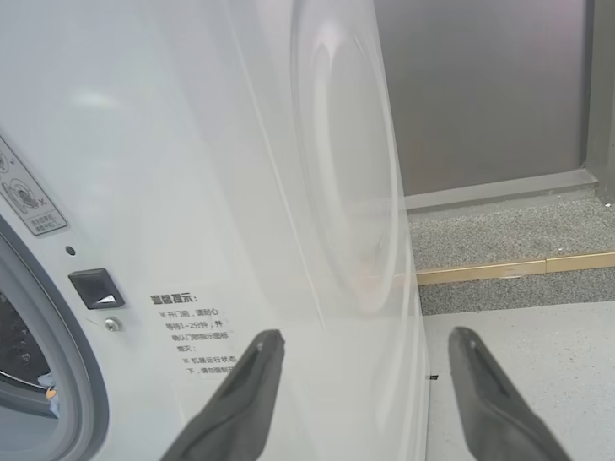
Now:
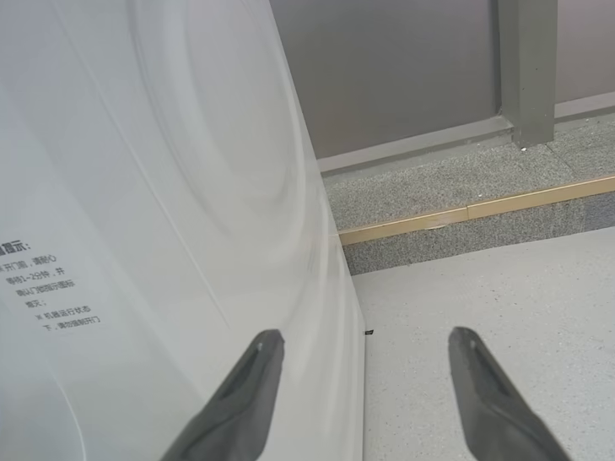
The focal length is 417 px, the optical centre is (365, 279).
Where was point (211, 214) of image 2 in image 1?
[333, 267]
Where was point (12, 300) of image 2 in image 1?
[162, 340]
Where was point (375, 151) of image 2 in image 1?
[452, 195]
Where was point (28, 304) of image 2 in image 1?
[179, 348]
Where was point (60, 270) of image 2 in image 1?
[218, 323]
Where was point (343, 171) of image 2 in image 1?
[418, 212]
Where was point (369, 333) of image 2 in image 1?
[433, 377]
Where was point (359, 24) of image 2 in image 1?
[450, 73]
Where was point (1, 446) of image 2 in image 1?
[104, 460]
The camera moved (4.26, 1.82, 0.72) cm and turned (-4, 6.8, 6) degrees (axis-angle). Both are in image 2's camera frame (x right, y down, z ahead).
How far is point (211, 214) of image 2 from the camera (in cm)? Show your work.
Same point in image 1: (333, 267)
Lens distortion: small
With the camera's turn undone = (333, 267) rotated by (4, -6.8, -6) degrees = (280, 243)
Disparity in x = 280 - 211 = 69 px
Pixels from centre = 280 - 365 = -85 px
Depth = (focal length * move right - pixels from centre * move ahead) / disparity = (417 * 4.26 - (-85) * 0.72) / 69 = (1776.42 - (-61.2)) / 69 = 1837.62 / 69 = 26.6 cm
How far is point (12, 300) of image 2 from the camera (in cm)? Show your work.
Same point in image 1: (162, 340)
Lens distortion: too large to triangulate
Depth: about 18.8 cm
